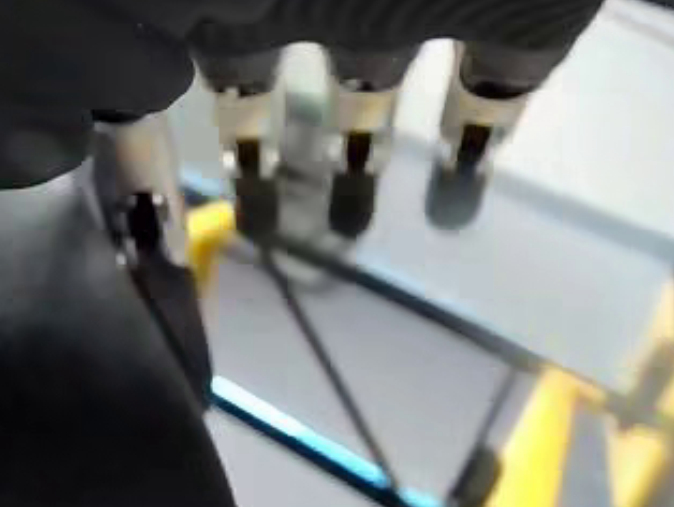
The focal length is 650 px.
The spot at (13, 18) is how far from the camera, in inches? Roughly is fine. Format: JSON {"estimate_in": 2}
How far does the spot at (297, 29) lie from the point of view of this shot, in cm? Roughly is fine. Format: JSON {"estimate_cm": 9}
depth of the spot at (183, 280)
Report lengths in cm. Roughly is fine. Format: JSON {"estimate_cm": 12}
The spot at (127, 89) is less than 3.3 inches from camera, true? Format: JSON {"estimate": true}
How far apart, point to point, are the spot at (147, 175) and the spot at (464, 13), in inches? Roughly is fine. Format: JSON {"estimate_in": 2}
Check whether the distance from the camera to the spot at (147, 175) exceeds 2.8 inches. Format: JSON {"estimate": true}
